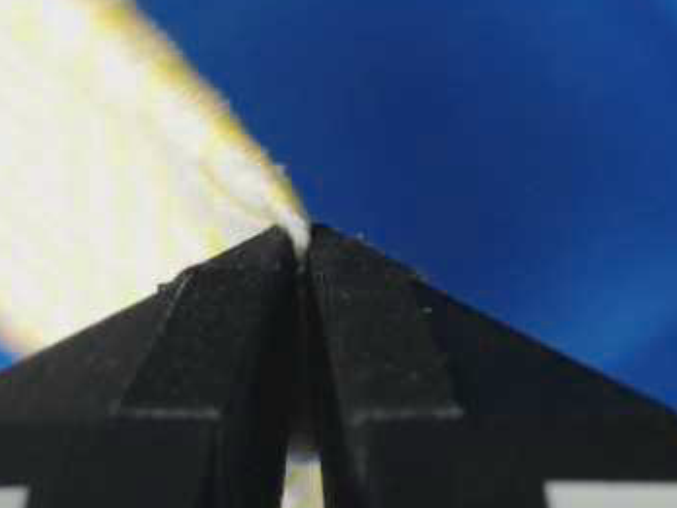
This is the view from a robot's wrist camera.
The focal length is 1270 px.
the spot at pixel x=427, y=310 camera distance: 11.3 centimetres.
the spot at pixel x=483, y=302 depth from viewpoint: 28.9 centimetres.
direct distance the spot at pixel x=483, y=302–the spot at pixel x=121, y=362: 19.7 centimetres.
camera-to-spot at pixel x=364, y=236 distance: 29.8 centimetres.
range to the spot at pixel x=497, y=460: 8.1 centimetres.
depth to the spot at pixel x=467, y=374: 9.5 centimetres.
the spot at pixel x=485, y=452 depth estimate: 8.2 centimetres.
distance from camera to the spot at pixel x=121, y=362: 9.8 centimetres.
